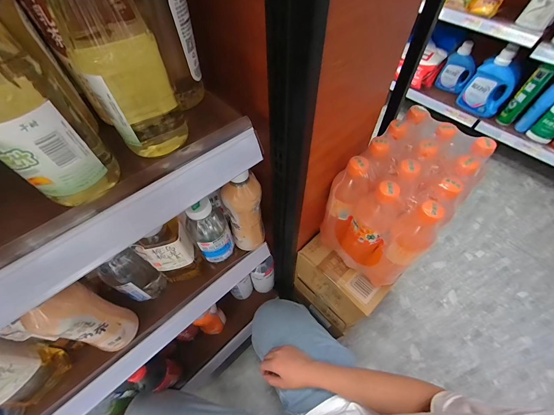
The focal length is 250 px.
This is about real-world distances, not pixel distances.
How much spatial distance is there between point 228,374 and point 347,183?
75.1 centimetres

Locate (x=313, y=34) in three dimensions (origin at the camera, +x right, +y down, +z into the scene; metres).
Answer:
(0.028, -0.136, 0.200)

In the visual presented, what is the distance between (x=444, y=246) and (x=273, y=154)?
1015mm

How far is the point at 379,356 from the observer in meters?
0.830

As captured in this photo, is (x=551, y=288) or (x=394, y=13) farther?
(x=551, y=288)

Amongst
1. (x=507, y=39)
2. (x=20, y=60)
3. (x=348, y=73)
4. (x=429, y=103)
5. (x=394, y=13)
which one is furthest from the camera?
(x=429, y=103)

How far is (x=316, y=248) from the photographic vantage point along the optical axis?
57.5 centimetres

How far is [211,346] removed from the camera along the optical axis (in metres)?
0.745

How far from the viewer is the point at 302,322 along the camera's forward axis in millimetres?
640

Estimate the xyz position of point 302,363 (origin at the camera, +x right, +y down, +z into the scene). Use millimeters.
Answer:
(53, 321, 521)

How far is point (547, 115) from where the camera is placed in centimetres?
102.1

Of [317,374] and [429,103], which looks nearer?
[317,374]

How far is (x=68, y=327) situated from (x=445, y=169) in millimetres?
561

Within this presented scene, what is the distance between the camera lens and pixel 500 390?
0.777 m

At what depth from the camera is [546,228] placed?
1046mm

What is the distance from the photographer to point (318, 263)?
0.558 metres

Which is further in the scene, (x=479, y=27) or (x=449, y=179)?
(x=479, y=27)

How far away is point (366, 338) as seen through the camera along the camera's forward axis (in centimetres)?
85.8

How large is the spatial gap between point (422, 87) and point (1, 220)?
6.102 feet

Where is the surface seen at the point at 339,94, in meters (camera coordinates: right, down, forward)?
(0.109, -0.198, 0.445)

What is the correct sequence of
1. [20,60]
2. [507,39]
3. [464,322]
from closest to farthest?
[20,60] < [464,322] < [507,39]

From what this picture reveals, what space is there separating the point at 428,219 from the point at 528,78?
1.226 m

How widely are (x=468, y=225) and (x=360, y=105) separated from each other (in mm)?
974
